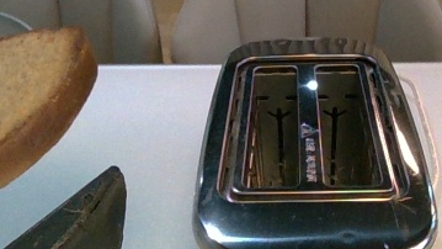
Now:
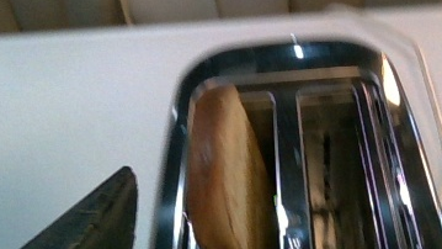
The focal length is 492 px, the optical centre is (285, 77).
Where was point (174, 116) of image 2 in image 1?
[222, 75]
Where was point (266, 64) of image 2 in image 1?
[292, 50]
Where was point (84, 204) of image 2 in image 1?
on the gripper
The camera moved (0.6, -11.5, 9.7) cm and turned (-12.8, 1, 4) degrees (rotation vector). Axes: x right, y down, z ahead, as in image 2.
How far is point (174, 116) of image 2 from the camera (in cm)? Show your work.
Match in image 1: (222, 75)
Lens distortion: small
With the camera's turn undone = (222, 75) rotated by (12.8, -1, -4) degrees = (208, -32)
Parallax in y = -32 − 116 = -148 px
Pixels from centre = -32 − 77 = -109 px
Depth = (focal length × move down − pixels from centre × move ahead) / parallax = (492 × (-11.5) − (-109) × 9.7) / (-148) = (-5658 − (-1057.3)) / (-148) = -4600.7 / (-148) = 31.1 cm
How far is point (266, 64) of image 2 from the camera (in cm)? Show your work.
Match in image 1: (292, 50)
Lens distortion: small
With the camera's turn undone = (292, 50) rotated by (12.8, -1, -4) degrees = (278, -64)
Parallax in y = -64 − 64 = -128 px
Pixels from centre = -64 − 77 = -141 px
Depth = (focal length × move down − pixels from centre × move ahead) / parallax = (492 × (-11.5) − (-141) × 9.7) / (-128) = (-5658 − (-1367.7)) / (-128) = -4290.3 / (-128) = 33.5 cm
